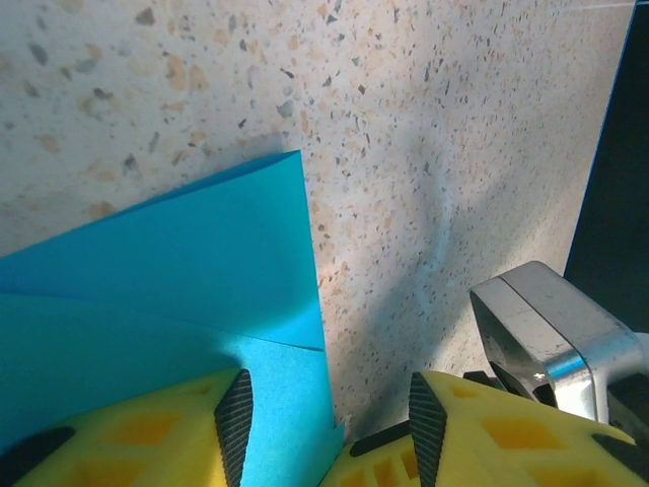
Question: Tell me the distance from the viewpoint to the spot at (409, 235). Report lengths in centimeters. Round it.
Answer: ~15cm

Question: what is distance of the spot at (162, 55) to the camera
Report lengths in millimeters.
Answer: ~63mm

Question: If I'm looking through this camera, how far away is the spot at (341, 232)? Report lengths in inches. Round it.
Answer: ~4in

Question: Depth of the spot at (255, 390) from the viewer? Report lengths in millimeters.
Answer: ~99mm

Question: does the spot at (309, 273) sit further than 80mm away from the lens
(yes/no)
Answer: yes

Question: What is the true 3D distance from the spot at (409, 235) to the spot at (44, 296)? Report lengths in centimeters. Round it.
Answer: ~12cm

